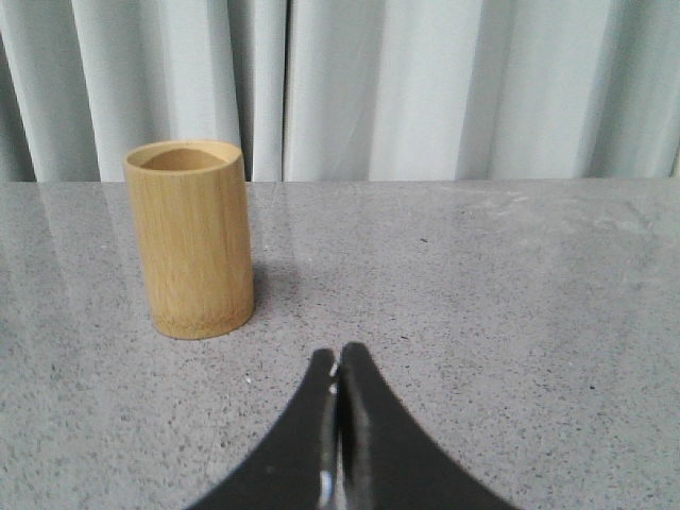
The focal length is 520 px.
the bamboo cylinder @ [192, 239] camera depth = 34 cm
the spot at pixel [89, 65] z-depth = 63 cm
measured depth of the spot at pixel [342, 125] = 70 cm
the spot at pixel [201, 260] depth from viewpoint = 35 cm
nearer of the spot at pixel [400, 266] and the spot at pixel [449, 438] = the spot at pixel [449, 438]
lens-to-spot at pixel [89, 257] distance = 50 cm
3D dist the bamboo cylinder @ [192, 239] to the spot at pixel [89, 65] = 41 cm
